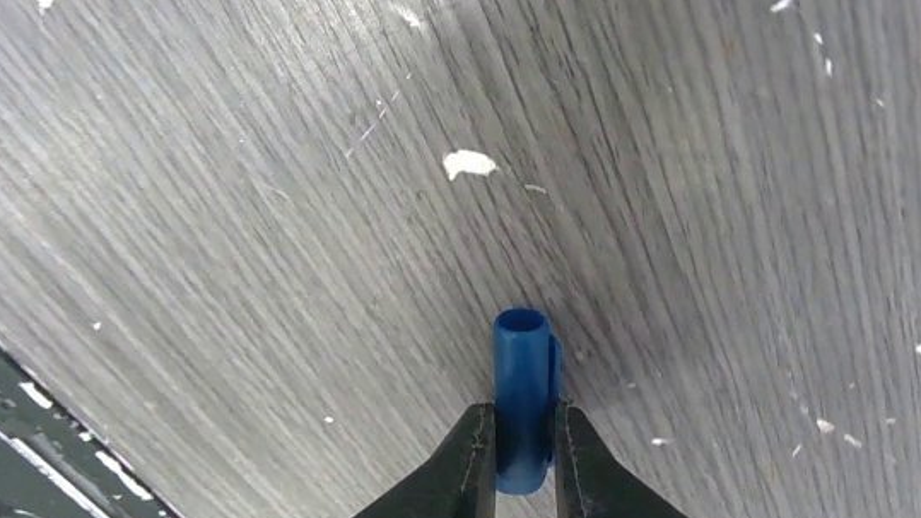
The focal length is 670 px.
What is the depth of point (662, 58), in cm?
10.9
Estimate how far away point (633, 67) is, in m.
0.110
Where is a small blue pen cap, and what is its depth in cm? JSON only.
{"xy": [527, 349], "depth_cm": 13.2}
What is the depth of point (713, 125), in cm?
11.5
